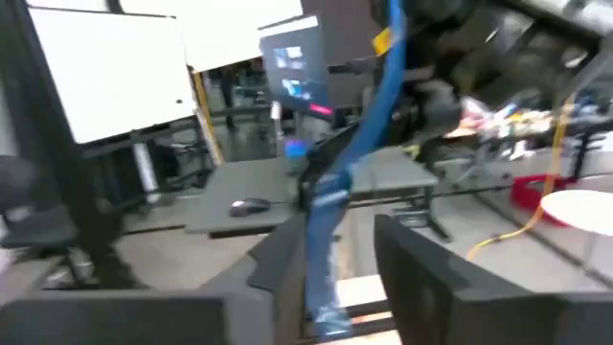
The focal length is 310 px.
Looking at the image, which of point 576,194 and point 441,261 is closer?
point 441,261

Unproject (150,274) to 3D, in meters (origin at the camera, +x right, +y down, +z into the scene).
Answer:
(-1.144, 0.716, 2.173)

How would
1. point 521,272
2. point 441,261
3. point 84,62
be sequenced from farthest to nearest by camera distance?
1. point 84,62
2. point 521,272
3. point 441,261

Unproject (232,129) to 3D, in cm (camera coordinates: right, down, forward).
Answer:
(-92.4, -50.5, 356.9)

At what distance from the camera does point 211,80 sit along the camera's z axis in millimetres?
3396

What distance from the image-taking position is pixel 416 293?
71 millimetres

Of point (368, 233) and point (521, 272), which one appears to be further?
point (368, 233)

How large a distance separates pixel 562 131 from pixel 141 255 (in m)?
3.25

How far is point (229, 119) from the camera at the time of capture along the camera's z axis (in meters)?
3.52

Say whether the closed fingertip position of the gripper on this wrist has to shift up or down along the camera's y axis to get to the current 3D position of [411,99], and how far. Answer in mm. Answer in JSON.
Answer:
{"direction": "up", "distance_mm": 82}

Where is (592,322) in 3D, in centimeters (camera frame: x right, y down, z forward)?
(3.1, 1.7, 3.4)

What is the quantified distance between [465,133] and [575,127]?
85.5 centimetres

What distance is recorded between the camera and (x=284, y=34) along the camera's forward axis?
1.06 m

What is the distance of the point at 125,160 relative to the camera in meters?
2.75

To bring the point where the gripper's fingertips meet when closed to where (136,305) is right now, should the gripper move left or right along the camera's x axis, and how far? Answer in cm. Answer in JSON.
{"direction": "left", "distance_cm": 3.1}

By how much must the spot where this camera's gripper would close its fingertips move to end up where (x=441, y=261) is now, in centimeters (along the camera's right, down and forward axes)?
(1.9, 0.1, -4.0)

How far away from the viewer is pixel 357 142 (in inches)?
13.84

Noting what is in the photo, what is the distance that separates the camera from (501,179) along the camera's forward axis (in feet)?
10.69

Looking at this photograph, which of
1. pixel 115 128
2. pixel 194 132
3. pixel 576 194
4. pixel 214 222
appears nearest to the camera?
pixel 214 222

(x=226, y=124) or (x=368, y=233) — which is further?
(x=226, y=124)

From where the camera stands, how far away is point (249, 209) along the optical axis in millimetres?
979

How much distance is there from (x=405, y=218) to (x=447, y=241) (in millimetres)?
375

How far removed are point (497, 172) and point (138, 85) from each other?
366.1 cm

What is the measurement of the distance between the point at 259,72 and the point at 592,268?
3.31 metres

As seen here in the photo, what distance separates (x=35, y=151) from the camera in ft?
7.32

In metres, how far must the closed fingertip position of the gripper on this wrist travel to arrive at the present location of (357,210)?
2.87

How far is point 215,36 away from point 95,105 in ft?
4.26
